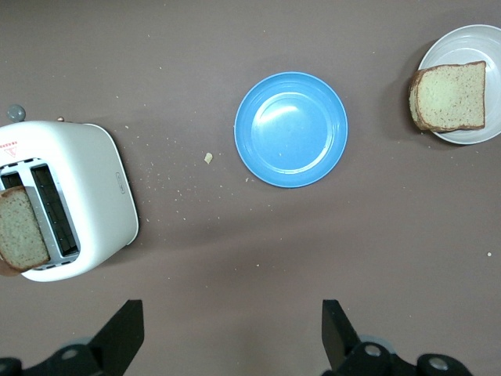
If this photo were flipped top-to-bottom, on which side would the toaster appear, left or right? Answer: left
If this photo were cropped to just its left half, would most of the toaster survive the crop? Answer: yes
